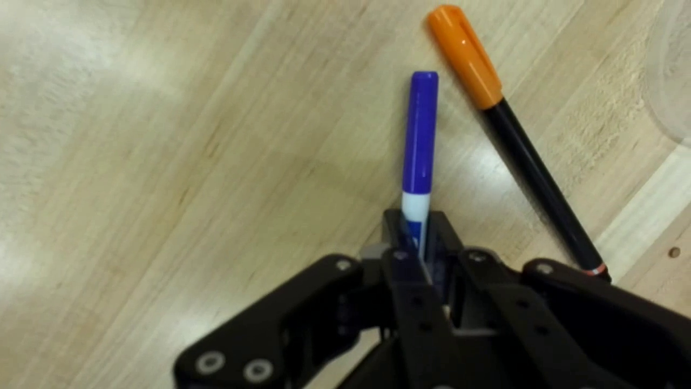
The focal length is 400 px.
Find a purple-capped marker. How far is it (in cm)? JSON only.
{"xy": [420, 135], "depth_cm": 15.0}
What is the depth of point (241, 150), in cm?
15.3
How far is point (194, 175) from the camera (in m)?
0.153
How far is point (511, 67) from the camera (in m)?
0.157
